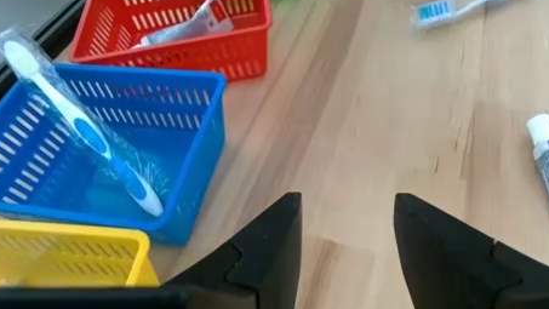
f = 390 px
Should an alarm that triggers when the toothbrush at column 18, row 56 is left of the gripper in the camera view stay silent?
No.
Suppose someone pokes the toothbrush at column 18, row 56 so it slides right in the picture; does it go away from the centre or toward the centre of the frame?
Toward the centre.
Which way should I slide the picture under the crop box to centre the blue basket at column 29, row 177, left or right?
Right.
